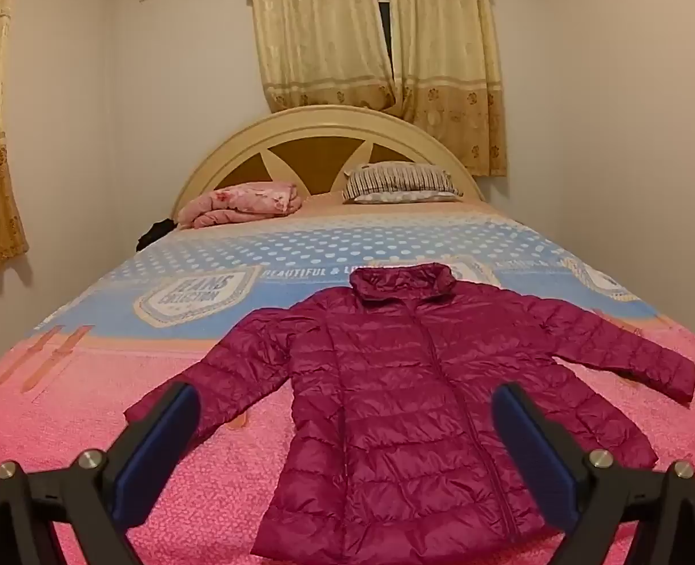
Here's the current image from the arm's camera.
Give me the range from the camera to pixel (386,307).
Roughly 65.6 centimetres.
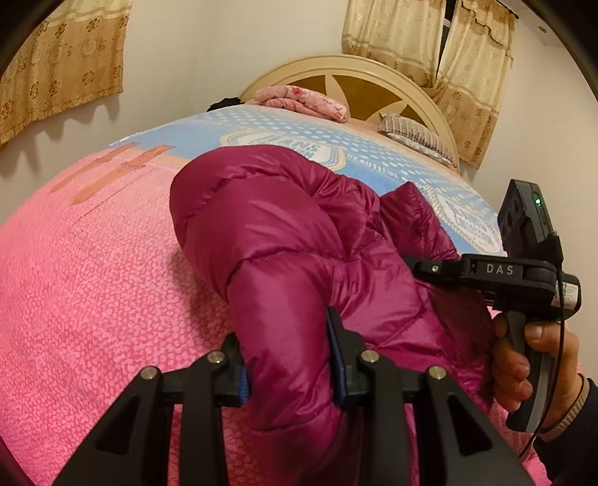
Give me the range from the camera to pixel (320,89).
Roughly 139.9 centimetres.
